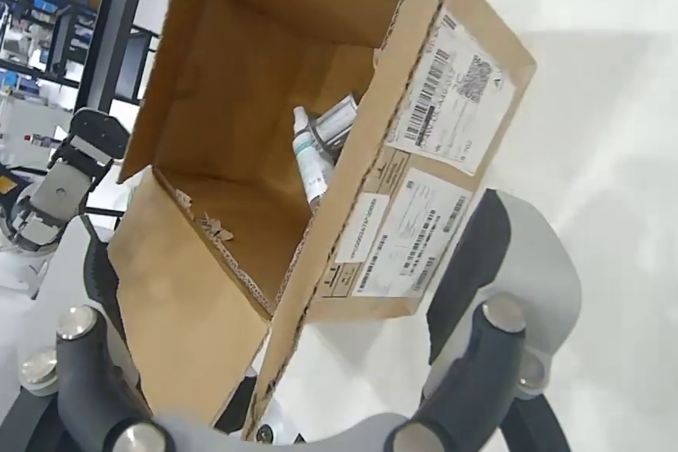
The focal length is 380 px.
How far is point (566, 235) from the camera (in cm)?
26.6
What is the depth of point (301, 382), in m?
0.441
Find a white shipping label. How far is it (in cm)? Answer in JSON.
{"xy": [459, 92], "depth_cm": 25.2}
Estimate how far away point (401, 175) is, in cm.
25.2
